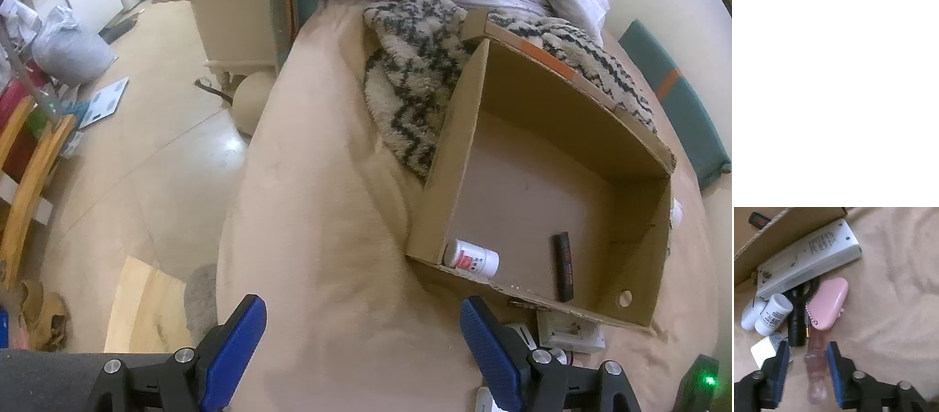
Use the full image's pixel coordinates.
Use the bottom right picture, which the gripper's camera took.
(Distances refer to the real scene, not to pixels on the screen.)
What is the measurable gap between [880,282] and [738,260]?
0.407 feet

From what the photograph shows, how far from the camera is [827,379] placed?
0.529 ft

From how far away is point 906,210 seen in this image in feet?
0.393

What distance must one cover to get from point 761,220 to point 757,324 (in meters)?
0.133

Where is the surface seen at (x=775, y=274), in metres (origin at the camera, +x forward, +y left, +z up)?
(0.146, 0.061, 0.036)

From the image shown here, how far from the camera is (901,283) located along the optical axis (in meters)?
0.131

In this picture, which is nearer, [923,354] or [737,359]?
[923,354]

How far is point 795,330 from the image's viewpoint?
15.6 centimetres

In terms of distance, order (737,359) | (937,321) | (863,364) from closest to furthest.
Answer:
(937,321)
(863,364)
(737,359)

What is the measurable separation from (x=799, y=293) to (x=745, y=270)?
6.5 cm

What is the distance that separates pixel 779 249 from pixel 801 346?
104 millimetres

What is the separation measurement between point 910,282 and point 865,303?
0.048 metres

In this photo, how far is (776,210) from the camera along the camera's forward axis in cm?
15.8

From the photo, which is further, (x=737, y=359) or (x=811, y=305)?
(x=737, y=359)

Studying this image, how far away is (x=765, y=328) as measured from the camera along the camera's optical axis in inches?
5.75

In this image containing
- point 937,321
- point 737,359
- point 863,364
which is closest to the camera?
point 937,321

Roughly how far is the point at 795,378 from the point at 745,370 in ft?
0.359

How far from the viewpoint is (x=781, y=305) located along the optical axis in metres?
0.141

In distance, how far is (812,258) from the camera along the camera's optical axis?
0.437ft

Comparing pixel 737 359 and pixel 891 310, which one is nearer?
pixel 891 310

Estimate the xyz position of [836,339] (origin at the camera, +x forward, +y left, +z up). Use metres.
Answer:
(0.157, 0.000, -0.031)

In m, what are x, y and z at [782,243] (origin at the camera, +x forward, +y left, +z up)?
(0.126, 0.047, 0.061)

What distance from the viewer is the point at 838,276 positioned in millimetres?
151
